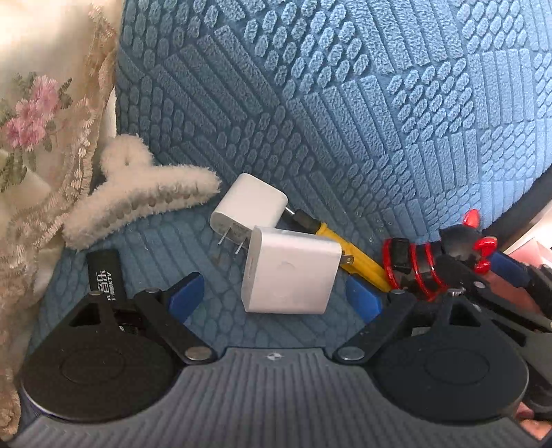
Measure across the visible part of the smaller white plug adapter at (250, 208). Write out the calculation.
Physical size ≈ 4.8 cm
Edges: (229, 239), (268, 184)
Apparent size = √((268 - 229)² + (239 - 184)²) = 67 px
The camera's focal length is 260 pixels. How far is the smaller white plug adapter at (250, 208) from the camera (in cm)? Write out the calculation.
Depth = focal length · physical size / apparent size = 260 · 4.8 / 67 = 18.6 cm
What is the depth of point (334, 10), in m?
0.111
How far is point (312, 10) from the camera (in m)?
0.115
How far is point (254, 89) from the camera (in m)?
0.159
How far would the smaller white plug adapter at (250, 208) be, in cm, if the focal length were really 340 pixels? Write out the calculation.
Depth = focal length · physical size / apparent size = 340 · 4.8 / 67 = 24.4 cm
